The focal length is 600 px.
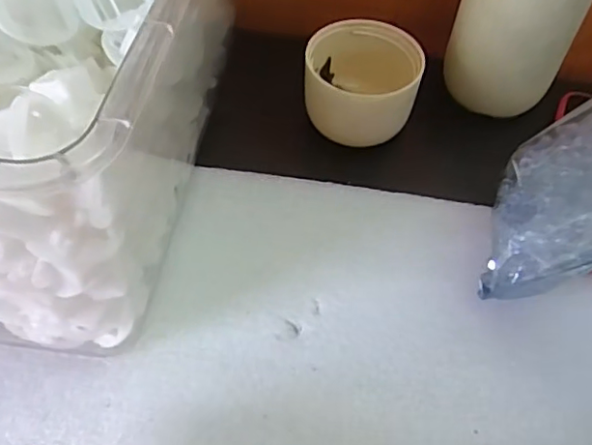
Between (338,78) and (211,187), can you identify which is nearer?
(211,187)

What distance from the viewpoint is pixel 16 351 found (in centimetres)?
27.3

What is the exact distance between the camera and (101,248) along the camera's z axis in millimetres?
208

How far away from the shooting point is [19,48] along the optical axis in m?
0.231

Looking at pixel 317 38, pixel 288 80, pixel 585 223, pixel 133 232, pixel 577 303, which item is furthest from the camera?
pixel 288 80

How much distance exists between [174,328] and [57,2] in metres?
0.151

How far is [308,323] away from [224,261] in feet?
0.179

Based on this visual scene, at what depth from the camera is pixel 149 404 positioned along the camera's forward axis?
26.2 cm

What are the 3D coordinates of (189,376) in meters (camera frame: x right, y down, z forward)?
(-0.048, 0.070, 0.271)

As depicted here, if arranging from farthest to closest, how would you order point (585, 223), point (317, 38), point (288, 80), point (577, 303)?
point (288, 80) > point (317, 38) > point (577, 303) > point (585, 223)

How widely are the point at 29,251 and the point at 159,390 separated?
0.327ft

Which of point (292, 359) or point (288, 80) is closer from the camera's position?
point (292, 359)

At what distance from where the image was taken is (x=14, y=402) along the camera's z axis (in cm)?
25.7

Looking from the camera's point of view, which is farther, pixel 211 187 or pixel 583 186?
pixel 211 187

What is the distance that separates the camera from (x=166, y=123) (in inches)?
9.73

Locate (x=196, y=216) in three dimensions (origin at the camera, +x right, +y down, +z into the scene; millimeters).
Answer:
(-53, -3, 320)

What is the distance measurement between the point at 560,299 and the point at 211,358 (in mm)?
175

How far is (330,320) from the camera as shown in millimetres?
293

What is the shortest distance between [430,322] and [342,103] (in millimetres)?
134

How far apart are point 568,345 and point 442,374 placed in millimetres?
65

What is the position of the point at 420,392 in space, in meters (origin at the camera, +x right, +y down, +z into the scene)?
(0.056, 0.076, 0.271)

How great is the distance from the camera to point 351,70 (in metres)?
0.381

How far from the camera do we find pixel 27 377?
26.5cm
